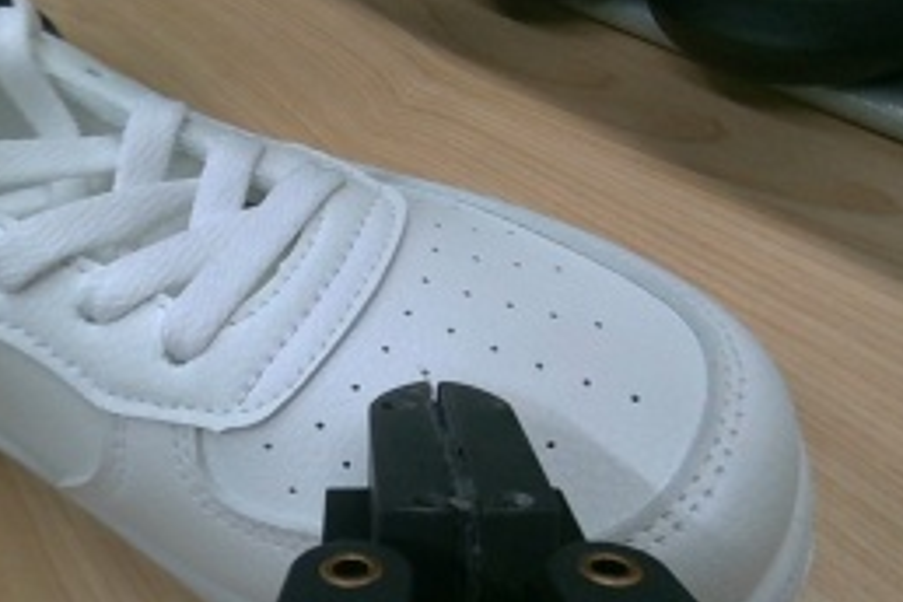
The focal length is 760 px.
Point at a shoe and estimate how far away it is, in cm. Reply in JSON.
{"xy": [131, 302], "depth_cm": 13.1}
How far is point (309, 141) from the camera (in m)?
0.26
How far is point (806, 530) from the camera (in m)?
0.12
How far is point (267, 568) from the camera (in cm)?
11.9
